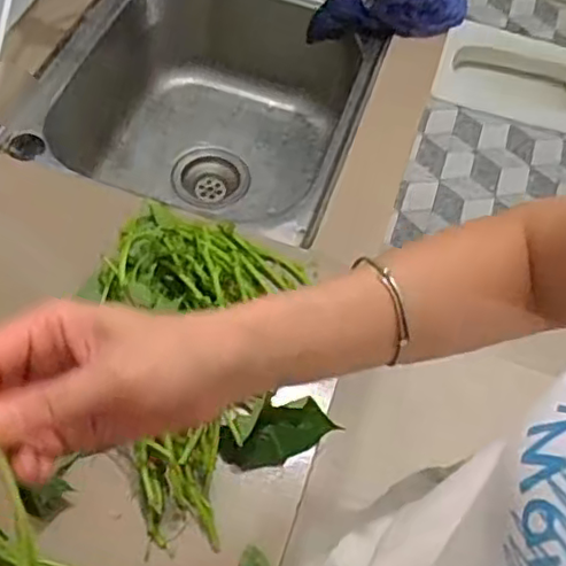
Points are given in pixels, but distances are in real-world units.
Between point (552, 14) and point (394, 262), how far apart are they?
219.1 cm

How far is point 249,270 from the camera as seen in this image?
676mm

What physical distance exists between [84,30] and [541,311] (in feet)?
2.132

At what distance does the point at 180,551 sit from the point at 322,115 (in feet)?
2.279

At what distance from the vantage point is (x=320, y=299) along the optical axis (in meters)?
0.376

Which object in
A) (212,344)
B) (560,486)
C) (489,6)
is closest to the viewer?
(560,486)

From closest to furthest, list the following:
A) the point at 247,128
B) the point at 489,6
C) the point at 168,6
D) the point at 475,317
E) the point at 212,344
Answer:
the point at 212,344
the point at 475,317
the point at 168,6
the point at 247,128
the point at 489,6

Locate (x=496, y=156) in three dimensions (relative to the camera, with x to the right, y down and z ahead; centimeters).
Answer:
(56.6, -33.5, 192.2)

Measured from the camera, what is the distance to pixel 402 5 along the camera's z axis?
89.3 centimetres

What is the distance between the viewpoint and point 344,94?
1.030 metres

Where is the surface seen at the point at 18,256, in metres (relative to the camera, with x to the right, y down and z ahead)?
(-0.309, -0.031, 0.828)

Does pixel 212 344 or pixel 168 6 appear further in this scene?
pixel 168 6

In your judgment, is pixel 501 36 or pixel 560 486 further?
pixel 501 36

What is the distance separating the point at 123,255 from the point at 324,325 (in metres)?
0.318

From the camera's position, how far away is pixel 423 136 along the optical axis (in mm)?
1912

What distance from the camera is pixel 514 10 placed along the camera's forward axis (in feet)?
7.300

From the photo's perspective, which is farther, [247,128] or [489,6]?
[489,6]

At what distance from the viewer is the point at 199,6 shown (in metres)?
0.983

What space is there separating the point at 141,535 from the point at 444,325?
29.8 centimetres

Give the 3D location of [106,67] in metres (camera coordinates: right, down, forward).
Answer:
(-0.248, -0.302, 0.993)

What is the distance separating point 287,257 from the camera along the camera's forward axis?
2.272 feet

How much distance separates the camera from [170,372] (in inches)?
12.12

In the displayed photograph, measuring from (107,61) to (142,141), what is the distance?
12.1 cm
